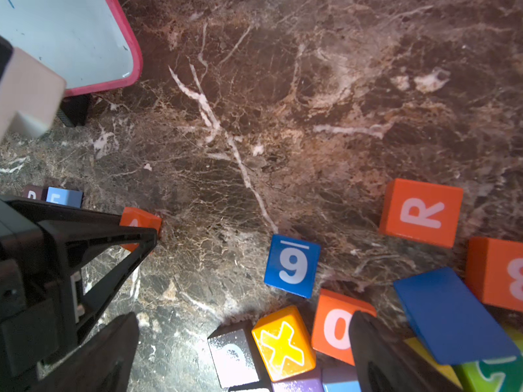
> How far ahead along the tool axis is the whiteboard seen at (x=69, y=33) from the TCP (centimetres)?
That'd be 13.9 cm.
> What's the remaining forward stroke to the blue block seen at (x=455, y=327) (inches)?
The blue block seen at (x=455, y=327) is 0.2 in ahead.
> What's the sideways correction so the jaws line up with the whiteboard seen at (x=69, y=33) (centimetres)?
13.1 cm left, roughly.
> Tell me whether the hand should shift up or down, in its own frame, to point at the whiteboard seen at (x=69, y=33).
For pointing at the whiteboard seen at (x=69, y=33), the required vertical shift in gripper coordinates is up.
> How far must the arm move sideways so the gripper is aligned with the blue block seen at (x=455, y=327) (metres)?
Estimate: 0.100 m right.
